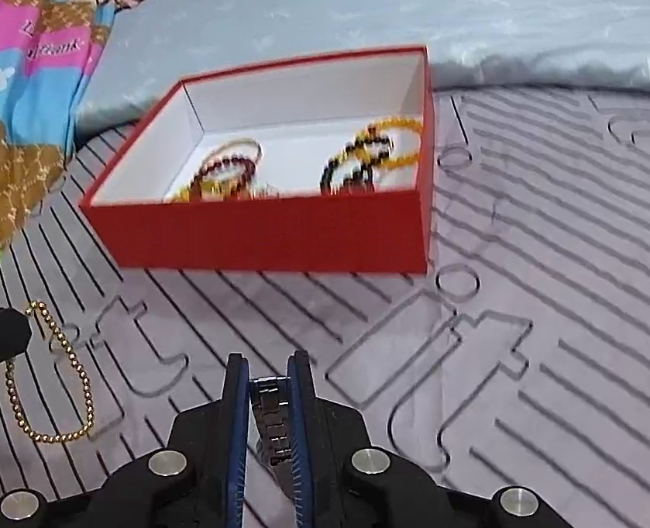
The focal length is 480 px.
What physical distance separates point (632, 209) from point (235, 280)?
271 millimetres

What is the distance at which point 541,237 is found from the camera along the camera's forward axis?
0.909 ft

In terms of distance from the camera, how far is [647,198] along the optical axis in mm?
275

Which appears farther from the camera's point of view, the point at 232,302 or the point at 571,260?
the point at 232,302

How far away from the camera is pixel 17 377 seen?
28.5cm

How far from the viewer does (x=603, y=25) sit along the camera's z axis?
1.304 feet

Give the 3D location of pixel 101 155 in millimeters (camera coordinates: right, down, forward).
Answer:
(-245, -120, 480)

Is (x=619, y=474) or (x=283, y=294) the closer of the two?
(x=619, y=474)

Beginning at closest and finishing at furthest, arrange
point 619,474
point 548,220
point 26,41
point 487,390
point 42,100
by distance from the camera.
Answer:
point 619,474 → point 487,390 → point 548,220 → point 42,100 → point 26,41

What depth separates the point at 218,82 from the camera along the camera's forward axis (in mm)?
408

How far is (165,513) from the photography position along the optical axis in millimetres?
67

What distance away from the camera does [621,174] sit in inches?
11.67

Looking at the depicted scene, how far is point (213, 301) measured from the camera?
0.981 ft

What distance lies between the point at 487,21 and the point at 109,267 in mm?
429

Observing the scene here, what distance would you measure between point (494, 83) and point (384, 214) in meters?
0.23

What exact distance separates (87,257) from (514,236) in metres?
0.32

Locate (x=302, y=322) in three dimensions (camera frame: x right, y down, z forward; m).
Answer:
(-0.013, 0.034, 0.275)
